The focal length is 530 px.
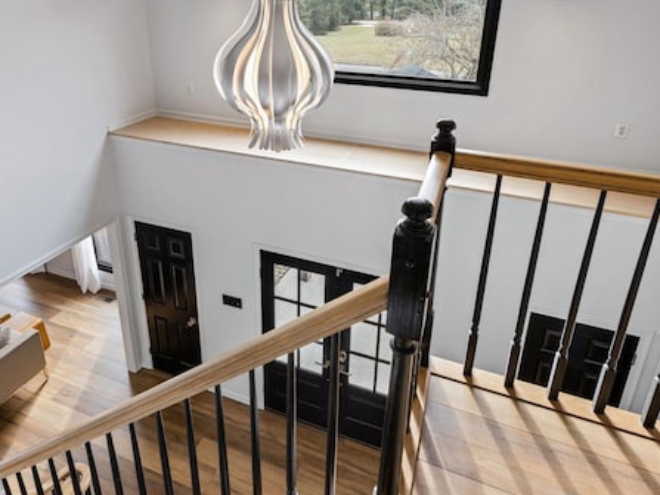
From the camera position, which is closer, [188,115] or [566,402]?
[566,402]

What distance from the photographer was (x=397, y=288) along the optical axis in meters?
0.96

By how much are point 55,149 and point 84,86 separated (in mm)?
642

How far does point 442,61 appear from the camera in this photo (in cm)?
439

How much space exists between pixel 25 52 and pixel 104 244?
415 cm

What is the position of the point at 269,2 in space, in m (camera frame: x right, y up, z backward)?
(-0.20, 0.80, -1.71)

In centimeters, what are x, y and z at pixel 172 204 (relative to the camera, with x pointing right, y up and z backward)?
(-150, 41, -505)

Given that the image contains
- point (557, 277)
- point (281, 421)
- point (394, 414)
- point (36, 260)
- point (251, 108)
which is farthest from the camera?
point (281, 421)

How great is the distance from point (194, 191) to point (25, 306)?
4.00 m

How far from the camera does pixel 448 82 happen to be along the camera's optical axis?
442cm

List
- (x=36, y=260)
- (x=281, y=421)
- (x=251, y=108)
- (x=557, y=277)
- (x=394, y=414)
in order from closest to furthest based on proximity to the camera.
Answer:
(x=394, y=414) → (x=251, y=108) → (x=557, y=277) → (x=36, y=260) → (x=281, y=421)

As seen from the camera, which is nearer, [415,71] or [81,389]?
[415,71]

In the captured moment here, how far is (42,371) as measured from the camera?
5.93 metres

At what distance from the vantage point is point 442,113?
4.48 metres

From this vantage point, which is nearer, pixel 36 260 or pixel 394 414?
pixel 394 414

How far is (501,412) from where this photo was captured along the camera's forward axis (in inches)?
73.9

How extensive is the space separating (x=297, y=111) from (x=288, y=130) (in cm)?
8

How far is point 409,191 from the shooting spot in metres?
4.00

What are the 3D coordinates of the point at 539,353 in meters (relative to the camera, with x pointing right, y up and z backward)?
(1.62, -0.82, -4.18)

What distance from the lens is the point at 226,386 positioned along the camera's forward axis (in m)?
5.67

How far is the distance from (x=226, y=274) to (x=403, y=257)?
14.3 ft

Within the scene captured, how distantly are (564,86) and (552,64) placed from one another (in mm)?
191

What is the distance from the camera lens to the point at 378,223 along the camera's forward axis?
425cm
